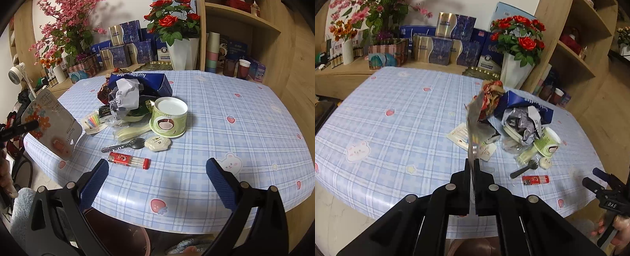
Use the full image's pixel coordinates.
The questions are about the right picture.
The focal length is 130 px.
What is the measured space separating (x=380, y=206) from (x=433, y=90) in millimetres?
376

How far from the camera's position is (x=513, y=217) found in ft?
0.17

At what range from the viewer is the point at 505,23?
43.2cm

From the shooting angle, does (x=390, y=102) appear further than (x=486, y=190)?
Yes

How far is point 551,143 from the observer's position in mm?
296

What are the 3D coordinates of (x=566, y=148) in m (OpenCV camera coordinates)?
(0.359, 0.078, 0.394)

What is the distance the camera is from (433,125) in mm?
302

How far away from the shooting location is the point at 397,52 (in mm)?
479

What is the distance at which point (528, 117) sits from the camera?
0.28 meters

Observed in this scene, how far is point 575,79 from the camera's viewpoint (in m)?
0.67

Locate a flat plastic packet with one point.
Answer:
(473,128)

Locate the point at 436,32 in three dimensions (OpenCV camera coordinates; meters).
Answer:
(-0.206, -0.550, 0.568)

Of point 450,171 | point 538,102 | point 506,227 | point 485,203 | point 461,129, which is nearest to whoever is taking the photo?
point 506,227

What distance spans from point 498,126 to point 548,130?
15.3 cm

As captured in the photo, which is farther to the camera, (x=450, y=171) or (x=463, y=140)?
(x=463, y=140)

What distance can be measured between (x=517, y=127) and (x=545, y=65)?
46.2 cm

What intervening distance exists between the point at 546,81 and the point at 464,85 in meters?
0.72

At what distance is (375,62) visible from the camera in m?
0.47
